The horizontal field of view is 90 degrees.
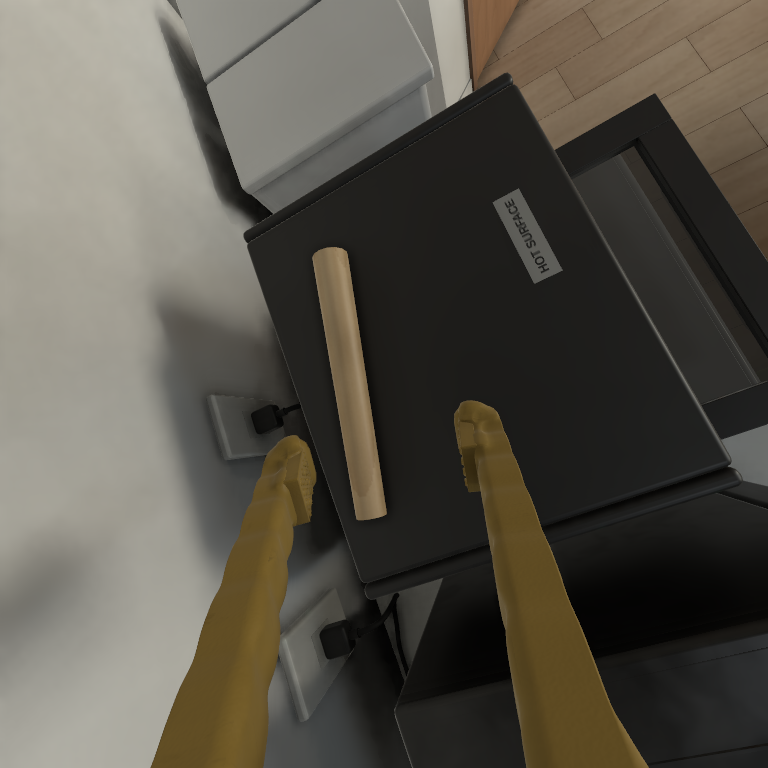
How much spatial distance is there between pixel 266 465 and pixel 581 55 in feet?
5.879

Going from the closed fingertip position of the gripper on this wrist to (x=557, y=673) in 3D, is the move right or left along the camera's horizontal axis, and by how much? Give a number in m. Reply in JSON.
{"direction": "right", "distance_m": 0.025}

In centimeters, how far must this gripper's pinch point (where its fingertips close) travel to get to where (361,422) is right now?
10.1

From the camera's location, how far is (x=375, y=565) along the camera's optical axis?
0.280m

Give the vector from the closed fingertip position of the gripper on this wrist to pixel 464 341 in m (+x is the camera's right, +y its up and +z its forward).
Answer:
(0.058, 0.059, 0.106)

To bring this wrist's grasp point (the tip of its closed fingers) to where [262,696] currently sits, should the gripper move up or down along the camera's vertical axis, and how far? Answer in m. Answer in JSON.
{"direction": "down", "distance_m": 0.030}

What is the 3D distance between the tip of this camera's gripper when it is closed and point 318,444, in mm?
142

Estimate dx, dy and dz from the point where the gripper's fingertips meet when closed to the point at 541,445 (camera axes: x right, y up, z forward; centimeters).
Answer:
(10.5, -1.3, 8.4)

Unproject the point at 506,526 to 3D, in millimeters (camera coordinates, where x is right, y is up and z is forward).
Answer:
(29, -34, 90)

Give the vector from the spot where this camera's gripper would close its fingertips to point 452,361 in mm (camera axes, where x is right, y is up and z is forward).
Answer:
(50, 44, 107)

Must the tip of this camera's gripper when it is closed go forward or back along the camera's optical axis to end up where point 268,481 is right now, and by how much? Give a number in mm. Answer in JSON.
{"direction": "back", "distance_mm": 31}

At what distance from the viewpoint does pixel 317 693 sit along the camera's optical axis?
35.3 centimetres

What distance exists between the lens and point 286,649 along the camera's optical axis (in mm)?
342

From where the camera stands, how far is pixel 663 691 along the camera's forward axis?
194mm

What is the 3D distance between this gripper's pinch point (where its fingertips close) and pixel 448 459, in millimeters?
114

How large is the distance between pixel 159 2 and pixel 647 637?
1.197 metres

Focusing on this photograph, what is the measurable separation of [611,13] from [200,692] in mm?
1969

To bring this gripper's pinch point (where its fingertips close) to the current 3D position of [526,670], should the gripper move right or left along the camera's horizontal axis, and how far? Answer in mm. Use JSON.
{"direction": "right", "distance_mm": 21}

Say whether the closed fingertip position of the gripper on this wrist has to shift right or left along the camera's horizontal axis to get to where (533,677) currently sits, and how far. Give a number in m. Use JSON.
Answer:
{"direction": "right", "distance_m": 0.022}

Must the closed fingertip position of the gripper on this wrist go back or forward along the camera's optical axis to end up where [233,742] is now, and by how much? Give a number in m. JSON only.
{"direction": "back", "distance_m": 0.114}
